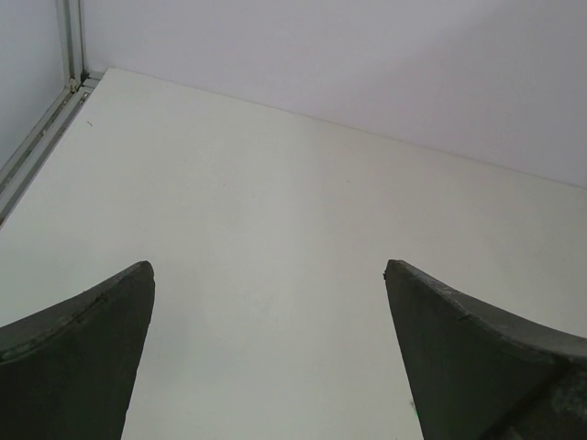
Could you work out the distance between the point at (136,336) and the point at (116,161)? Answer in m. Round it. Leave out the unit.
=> 0.47
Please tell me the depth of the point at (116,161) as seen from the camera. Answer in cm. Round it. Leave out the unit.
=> 53
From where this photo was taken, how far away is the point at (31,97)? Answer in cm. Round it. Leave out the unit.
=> 57
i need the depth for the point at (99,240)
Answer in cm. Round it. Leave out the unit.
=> 44
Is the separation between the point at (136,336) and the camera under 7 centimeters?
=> no
